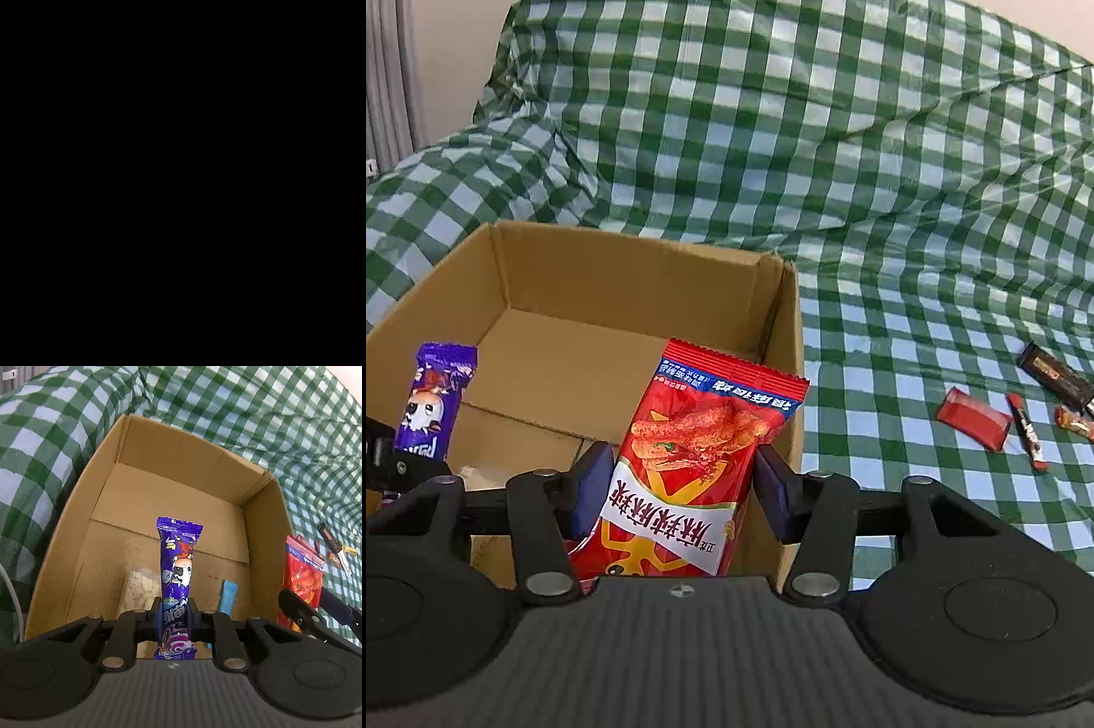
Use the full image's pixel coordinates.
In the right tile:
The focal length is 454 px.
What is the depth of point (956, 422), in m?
0.385
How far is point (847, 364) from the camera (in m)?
0.452
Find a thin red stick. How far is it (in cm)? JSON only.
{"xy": [1025, 432], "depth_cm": 37.1}
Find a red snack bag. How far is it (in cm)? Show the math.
Position in the image: (694, 456)
Edges: (620, 446), (742, 502)
Size in the image = sqrt((742 - 620)^2 + (502 - 446)^2) = 134 px
True size ≈ 4.3 cm
Distance from the camera = focal length * true size / size in the image = 454 * 4.3 / 134 = 14.6 cm
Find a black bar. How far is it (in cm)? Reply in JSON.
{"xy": [1057, 376], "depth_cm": 41.2}
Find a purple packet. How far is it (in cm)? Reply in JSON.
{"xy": [434, 401], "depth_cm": 19.0}
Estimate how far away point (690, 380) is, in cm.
16.5
